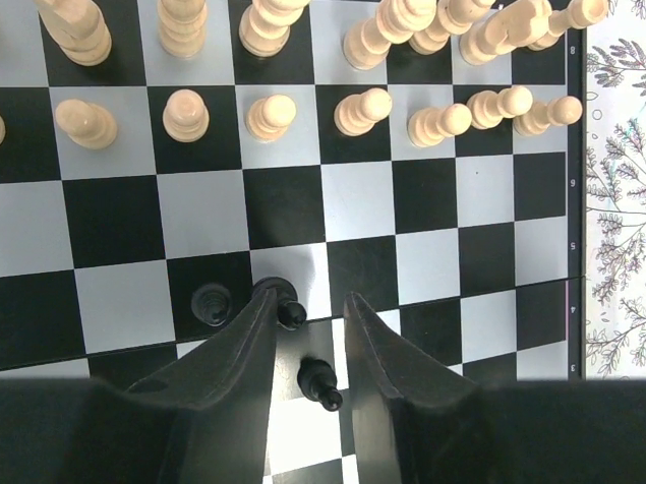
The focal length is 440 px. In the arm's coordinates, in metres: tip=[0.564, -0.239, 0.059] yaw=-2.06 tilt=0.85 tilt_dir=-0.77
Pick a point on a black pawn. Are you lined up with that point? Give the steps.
Black pawn: pixel (317, 377)
Where the gripper would land, going straight down: (290, 285)
Offset right in the picture ≈ 0.011 m
Offset up in the picture ≈ -0.037 m
Picture right, in the arm's axes = (cos(yaw), sin(yaw)) = (cos(-2.06), sin(-2.06)) = (-0.470, -0.883)
Picture up, in the arm's axes = (-sin(yaw), cos(yaw)) = (0.883, -0.470)
Move = offset right × picture right + offset up × picture up = 0.011 × (-0.470, -0.883) + (-0.037) × (0.883, -0.470) = (-0.038, 0.008) m
Goal = tip + move = (0.564, -0.239) + (-0.038, 0.008) = (0.526, -0.231) m
Length of the move = √((-0.038)² + 0.008²) = 0.039 m
Lined up (within 0.02 m)? 0.039 ≥ 0.02, so no
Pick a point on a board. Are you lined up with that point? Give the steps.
Board: pixel (74, 237)
Where the gripper would land, going straight down: (290, 285)
Offset right in the picture ≈ -0.078 m
Offset up in the picture ≈ 0.022 m
Picture right, in the arm's axes = (cos(yaw), sin(yaw)) = (cos(-2.06), sin(-2.06)) = (-0.470, -0.883)
Picture up, in the arm's axes = (-sin(yaw), cos(yaw)) = (0.883, -0.470)
Move = offset right × picture right + offset up × picture up = -0.078 × (-0.470, -0.883) + 0.022 × (0.883, -0.470) = (0.056, 0.059) m
Goal = tip + move = (0.564, -0.239) + (0.056, 0.059) = (0.620, -0.180) m
Length of the move = √(0.056² + 0.059²) = 0.081 m
Lined up (within 0.02 m)? 0.081 ≥ 0.02, so no
